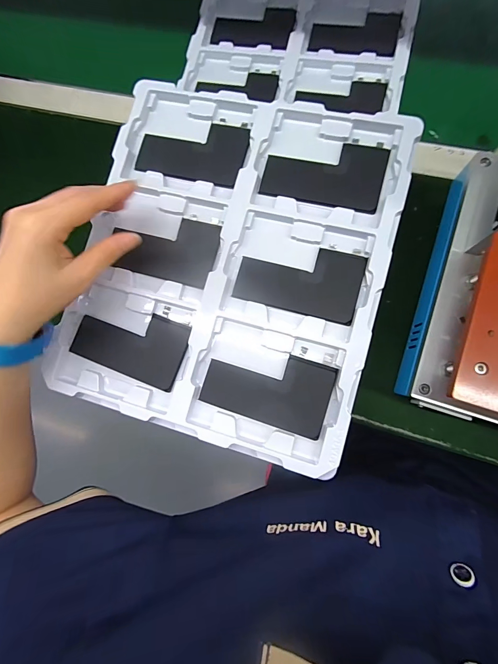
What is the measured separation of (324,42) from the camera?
0.40m

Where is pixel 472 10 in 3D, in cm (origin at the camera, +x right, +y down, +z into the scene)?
(28.4, -41.0, 39.9)

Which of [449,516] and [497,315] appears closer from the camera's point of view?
[449,516]

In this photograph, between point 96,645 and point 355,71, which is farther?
point 355,71

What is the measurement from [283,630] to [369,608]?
0.153ft

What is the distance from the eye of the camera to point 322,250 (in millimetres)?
281

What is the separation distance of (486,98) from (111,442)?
0.87m

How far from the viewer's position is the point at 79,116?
47.8 centimetres

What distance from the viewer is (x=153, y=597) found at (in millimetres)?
192

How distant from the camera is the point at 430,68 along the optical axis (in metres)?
0.40

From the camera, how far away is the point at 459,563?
0.619ft

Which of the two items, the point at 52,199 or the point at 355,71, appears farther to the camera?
the point at 355,71

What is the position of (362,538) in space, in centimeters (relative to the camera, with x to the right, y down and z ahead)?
(7.1, 12.9, 19.5)

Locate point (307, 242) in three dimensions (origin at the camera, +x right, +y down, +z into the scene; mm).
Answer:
(52, -81, 283)

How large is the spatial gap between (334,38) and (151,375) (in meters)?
0.47

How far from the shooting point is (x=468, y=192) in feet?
1.00

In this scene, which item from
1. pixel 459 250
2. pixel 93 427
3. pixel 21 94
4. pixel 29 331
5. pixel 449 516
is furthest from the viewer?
pixel 93 427

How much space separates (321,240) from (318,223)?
0.048 feet

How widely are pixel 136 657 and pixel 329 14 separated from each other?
0.65 meters

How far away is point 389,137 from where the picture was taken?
28.2 centimetres

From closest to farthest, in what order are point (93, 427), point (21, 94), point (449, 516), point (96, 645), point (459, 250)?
point (96, 645), point (449, 516), point (459, 250), point (21, 94), point (93, 427)

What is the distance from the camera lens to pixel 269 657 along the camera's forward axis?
14.1 cm

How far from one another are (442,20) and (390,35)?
0.08 m
